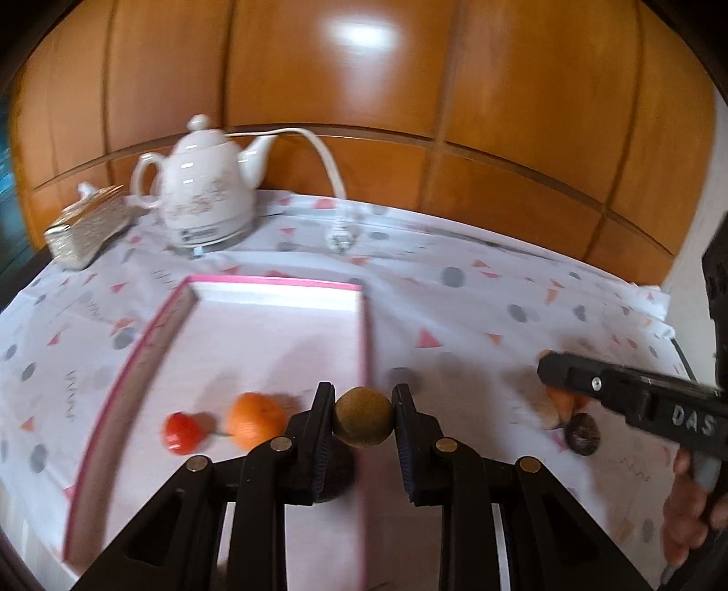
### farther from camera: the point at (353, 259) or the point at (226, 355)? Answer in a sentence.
Of the point at (353, 259) and the point at (226, 355), the more remote from the camera is the point at (353, 259).

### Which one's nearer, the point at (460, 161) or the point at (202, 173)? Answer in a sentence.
From the camera's viewpoint, the closer of the point at (460, 161) and the point at (202, 173) is the point at (202, 173).

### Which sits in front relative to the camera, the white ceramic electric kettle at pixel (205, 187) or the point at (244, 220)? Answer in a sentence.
For the white ceramic electric kettle at pixel (205, 187) versus the point at (244, 220), closer to the camera is the white ceramic electric kettle at pixel (205, 187).

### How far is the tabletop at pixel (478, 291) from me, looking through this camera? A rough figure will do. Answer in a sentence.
The camera is separated from the tabletop at pixel (478, 291) by 34 centimeters.

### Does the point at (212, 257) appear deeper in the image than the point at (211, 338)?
Yes

